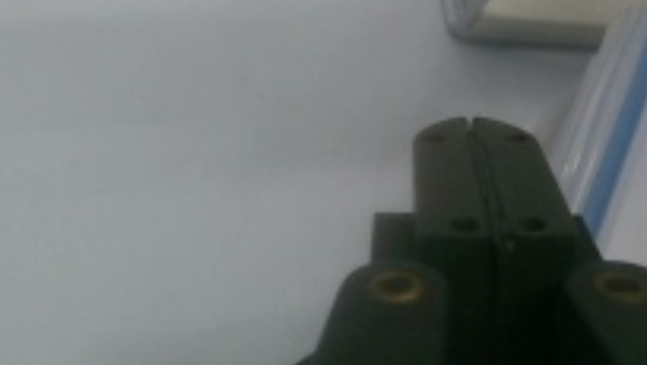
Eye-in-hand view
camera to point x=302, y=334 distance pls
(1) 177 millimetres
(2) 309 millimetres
(1) 177 millimetres
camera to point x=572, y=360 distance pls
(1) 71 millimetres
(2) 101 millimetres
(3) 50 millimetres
(1) 71 millimetres
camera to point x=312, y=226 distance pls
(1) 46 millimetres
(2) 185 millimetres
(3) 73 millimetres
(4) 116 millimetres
(2) 185 millimetres
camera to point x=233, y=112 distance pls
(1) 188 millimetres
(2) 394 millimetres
(1) 188 millimetres
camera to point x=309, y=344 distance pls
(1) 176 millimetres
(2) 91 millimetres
(1) 176 millimetres
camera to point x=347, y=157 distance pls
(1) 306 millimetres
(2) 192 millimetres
(2) 192 millimetres
